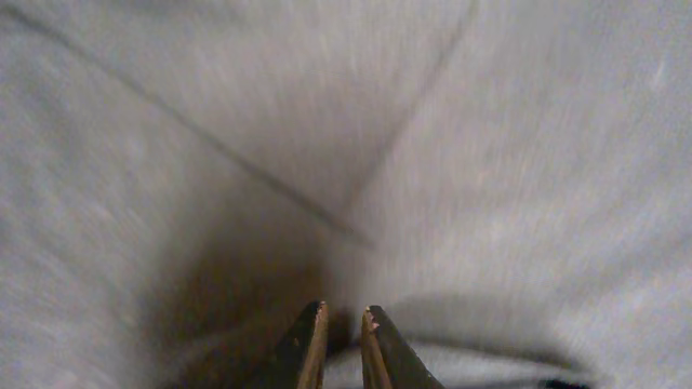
**Question:** Depth of pixel (334, 198) from the viewer?
**Answer:** approximately 13.0 centimeters

**Question:** For this image, determine the depth of pixel (504, 325).
**Answer:** approximately 13.2 centimeters

**Question:** How far are pixel (330, 206) and pixel (334, 198) from each other?
**Answer:** approximately 0.4 centimeters

**Question:** Compute the depth of pixel (117, 142) in camera coordinates.
**Answer:** approximately 12.5 centimeters

**Question:** How far away does pixel (553, 135) sit from the point where this was shot?
**Answer:** approximately 13.8 centimeters

**Question:** What depth would a depth sensor at the camera report for pixel (330, 206)?
**Answer:** approximately 13.0 centimeters

**Question:** Give me the depth of pixel (4, 93).
**Answer:** approximately 12.3 centimeters

**Question:** distance camera pixel (668, 249)
**Answer:** approximately 13.9 centimeters

